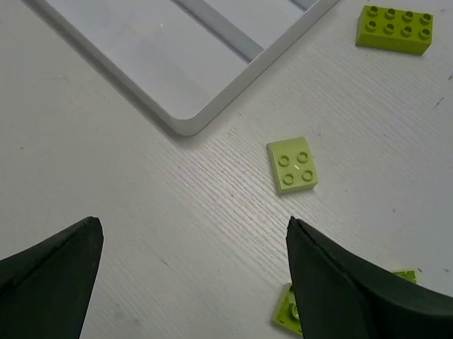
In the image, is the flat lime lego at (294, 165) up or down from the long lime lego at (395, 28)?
down
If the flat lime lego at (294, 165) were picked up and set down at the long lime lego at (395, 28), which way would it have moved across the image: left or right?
right
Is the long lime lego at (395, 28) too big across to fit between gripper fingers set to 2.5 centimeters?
yes
